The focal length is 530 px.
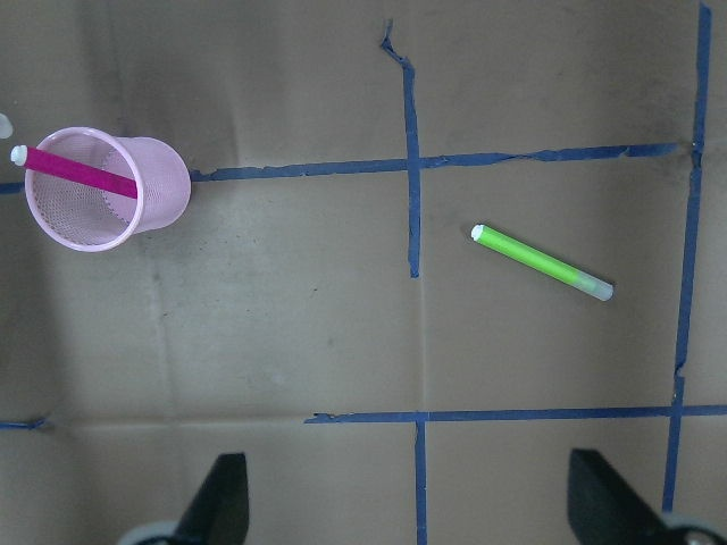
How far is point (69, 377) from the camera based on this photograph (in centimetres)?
52.1

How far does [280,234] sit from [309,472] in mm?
242

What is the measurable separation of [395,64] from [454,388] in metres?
0.30

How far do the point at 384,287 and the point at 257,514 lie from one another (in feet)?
0.91

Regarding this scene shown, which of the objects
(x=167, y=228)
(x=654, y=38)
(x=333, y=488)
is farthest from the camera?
(x=333, y=488)

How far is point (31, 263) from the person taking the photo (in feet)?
1.63

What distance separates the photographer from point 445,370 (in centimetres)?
49.4

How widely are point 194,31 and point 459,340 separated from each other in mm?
356

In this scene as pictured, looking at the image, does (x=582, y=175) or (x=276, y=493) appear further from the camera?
(x=276, y=493)

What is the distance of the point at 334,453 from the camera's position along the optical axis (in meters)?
0.52

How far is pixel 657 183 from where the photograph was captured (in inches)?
17.59

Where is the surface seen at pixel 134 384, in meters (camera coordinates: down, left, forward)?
(0.114, 0.232, 0.518)

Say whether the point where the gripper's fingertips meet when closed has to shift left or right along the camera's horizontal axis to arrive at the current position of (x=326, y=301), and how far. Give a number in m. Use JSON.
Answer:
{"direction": "left", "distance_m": 0.051}

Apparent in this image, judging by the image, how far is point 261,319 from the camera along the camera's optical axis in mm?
495

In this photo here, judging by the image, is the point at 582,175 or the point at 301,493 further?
the point at 301,493

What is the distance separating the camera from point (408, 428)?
1.671 ft

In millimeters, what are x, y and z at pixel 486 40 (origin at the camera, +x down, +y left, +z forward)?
(-188, -96, 431)

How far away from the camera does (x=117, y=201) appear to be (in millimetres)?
474

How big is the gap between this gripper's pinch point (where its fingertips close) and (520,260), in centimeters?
32.8

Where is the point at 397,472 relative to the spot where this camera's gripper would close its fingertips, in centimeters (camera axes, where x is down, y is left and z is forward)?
(14.2, -1.6, 36.1)

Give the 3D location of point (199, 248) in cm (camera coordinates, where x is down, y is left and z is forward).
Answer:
(-1.9, 15.7, 48.4)

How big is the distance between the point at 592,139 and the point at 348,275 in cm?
24.0

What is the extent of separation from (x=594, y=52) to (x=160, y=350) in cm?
47.0

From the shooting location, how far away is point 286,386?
50.8 cm

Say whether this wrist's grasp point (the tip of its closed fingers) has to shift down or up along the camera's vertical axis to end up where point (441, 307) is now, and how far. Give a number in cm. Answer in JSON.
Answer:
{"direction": "up", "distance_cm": 2.5}

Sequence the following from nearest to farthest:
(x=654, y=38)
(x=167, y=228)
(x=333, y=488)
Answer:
(x=654, y=38), (x=167, y=228), (x=333, y=488)

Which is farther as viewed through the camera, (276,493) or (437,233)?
(276,493)
